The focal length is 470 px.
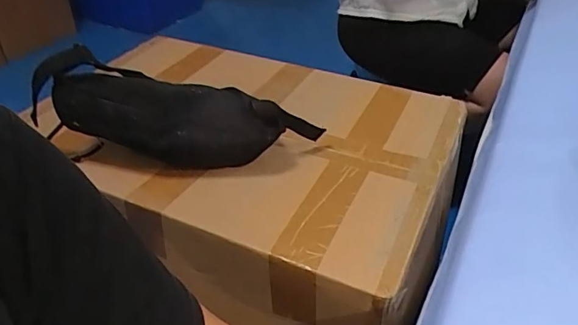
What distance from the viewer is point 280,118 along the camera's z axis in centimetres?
58.2

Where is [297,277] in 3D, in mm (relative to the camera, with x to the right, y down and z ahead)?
(9, 123, 503)

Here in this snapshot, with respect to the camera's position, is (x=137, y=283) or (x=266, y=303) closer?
(x=137, y=283)

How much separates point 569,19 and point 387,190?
58.5 cm

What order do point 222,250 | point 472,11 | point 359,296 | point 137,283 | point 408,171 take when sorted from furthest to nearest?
point 472,11, point 408,171, point 222,250, point 359,296, point 137,283

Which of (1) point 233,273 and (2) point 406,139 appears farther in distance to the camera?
(2) point 406,139

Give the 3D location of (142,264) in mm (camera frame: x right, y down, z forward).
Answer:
(-88, 62, 285)

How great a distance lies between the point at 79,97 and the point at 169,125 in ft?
0.38

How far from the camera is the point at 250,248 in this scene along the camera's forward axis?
50.8cm

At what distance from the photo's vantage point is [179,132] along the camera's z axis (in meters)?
0.57

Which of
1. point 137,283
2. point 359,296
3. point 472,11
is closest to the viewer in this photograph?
point 137,283

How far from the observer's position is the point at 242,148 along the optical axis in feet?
1.85

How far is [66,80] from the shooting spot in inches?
22.93

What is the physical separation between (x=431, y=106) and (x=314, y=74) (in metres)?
0.20

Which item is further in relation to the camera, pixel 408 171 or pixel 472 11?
pixel 472 11

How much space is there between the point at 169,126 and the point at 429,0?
2.943 feet

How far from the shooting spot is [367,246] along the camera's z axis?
1.661 feet

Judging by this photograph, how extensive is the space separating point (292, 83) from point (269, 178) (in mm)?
289

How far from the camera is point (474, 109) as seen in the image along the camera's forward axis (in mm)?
1189

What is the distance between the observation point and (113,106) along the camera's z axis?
0.58m

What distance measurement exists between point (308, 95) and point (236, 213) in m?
0.31

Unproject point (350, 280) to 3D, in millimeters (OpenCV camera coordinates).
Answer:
(62, 118, 469)

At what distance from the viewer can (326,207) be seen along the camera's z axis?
0.56 m
